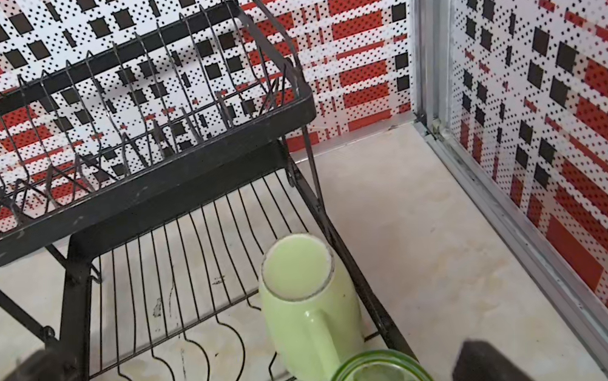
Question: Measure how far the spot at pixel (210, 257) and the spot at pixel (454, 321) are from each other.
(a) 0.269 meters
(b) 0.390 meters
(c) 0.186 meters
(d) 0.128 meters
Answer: (a)

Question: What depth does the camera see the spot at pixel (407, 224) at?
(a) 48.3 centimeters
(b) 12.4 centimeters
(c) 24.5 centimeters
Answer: (a)

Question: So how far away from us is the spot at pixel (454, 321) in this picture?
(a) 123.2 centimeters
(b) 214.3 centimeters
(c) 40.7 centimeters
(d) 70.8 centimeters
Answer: (c)

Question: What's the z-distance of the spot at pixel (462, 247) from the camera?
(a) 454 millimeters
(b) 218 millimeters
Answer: (a)

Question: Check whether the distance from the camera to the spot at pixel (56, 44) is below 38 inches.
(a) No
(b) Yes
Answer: (b)

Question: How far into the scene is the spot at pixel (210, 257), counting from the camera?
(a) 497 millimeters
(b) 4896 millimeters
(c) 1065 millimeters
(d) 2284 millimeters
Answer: (a)

